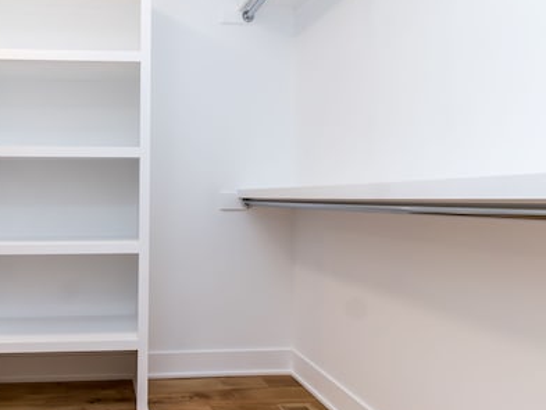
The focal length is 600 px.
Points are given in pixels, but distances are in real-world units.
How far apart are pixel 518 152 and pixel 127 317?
1765mm

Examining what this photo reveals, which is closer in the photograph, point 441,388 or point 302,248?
point 441,388

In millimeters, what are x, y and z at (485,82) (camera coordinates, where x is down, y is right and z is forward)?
(-273, 474, 1387)

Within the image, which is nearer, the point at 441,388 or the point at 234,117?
the point at 441,388

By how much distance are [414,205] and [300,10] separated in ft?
5.31

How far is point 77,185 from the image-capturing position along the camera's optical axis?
254cm

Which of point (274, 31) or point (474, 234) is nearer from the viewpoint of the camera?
point (474, 234)

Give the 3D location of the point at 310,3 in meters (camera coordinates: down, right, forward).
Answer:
(-0.84, 0.15, 2.54)

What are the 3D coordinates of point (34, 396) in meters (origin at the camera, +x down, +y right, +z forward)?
(0.76, -0.94, 2.31)

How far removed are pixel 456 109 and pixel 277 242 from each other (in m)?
1.37

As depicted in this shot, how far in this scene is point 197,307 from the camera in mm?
2664

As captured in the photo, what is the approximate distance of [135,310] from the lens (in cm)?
259

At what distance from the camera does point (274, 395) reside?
2411 mm

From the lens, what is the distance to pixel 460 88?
1.48 metres

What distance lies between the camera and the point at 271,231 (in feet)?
8.93

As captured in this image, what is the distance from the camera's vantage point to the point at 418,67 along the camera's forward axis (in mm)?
1666

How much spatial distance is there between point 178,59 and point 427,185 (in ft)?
5.86

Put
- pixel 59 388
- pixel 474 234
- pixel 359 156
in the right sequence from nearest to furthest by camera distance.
1. pixel 474 234
2. pixel 359 156
3. pixel 59 388

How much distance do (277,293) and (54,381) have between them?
3.40ft

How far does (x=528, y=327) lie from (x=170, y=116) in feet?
5.90

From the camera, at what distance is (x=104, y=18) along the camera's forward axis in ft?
8.38

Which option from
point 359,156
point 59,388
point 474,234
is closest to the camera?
point 474,234

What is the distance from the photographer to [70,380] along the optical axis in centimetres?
254
